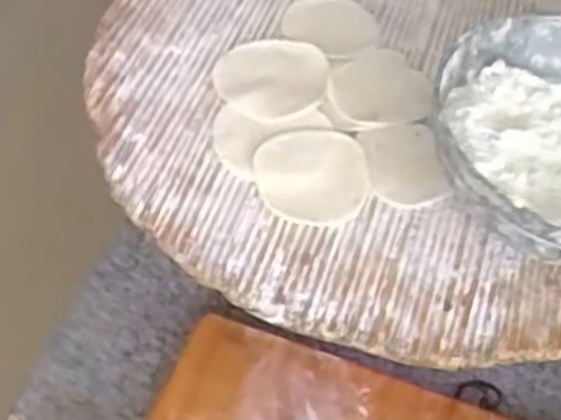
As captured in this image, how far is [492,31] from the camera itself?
1.787ft

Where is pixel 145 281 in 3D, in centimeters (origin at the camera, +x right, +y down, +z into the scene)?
(-9.4, 5.0, 64.3)

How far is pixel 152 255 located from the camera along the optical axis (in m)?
0.65

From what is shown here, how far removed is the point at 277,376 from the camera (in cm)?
57.8

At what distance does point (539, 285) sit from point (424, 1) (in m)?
0.25

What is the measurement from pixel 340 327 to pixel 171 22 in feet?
0.85

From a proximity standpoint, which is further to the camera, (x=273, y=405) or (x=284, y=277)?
(x=273, y=405)

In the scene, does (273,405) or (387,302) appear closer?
(387,302)

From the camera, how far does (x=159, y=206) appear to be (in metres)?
0.53

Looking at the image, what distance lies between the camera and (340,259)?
1.701 ft

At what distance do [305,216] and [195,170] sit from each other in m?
0.07

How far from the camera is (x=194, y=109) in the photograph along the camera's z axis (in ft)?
1.89

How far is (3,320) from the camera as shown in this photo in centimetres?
205.6

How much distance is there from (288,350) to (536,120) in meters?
0.21

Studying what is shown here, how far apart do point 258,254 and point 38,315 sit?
5.397 feet

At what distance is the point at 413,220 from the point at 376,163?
47 millimetres

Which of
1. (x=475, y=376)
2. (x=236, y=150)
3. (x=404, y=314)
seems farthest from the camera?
(x=475, y=376)

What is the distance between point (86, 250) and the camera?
82.47 inches

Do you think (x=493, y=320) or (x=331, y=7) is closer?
(x=493, y=320)

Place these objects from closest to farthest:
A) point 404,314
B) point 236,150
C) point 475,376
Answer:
point 404,314 < point 236,150 < point 475,376

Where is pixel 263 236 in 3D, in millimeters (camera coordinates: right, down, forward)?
(-9, 15, 524)

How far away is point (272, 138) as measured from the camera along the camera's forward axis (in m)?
0.56

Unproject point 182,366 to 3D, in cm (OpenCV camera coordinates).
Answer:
(-6.1, 9.8, 57.8)
